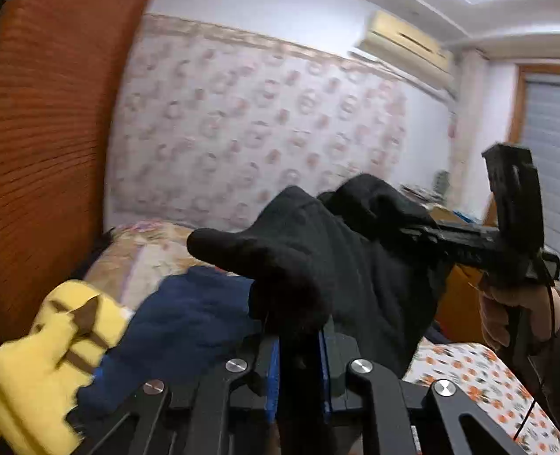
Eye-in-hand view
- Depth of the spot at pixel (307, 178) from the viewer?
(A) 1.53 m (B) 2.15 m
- B
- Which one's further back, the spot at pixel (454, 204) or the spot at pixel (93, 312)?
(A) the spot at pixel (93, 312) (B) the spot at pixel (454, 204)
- B
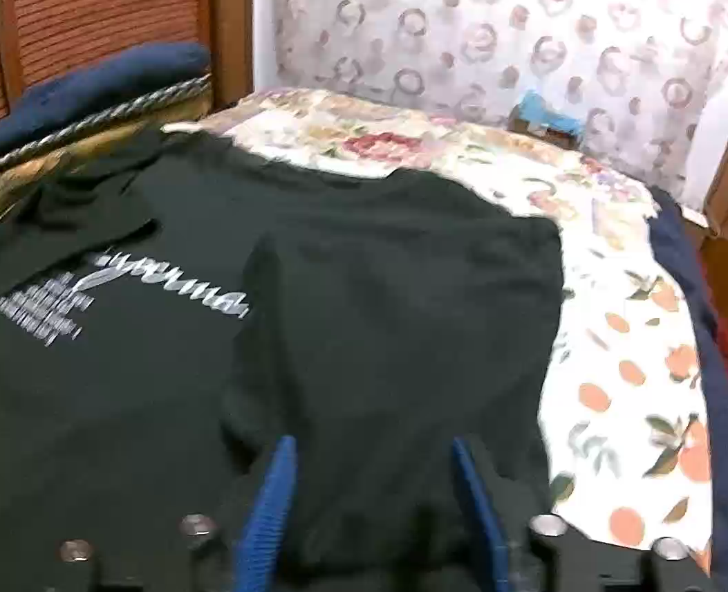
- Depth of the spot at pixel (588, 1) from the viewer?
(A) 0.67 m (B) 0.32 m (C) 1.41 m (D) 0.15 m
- C
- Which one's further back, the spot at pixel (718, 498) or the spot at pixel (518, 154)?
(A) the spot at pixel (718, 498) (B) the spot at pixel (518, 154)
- B
